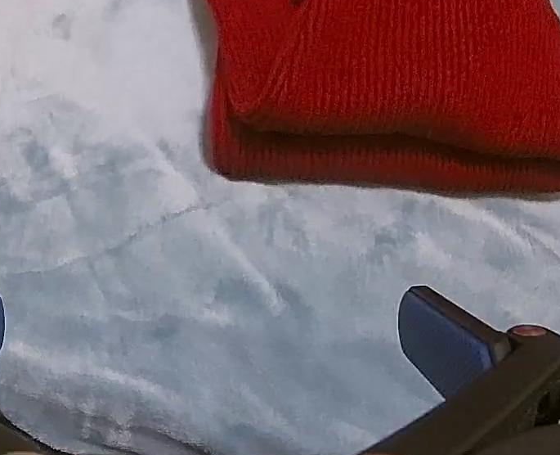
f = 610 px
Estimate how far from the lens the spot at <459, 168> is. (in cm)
Somewhere near 37.5 centimeters.
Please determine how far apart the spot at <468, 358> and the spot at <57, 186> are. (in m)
Roughly 0.278 meters in a straight line.
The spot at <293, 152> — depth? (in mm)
I'd say 355 millimeters.
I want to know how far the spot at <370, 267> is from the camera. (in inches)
13.5 inches from the camera.
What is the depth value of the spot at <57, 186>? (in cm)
I'd estimate 33.3 centimeters.
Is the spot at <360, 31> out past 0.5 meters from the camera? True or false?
False
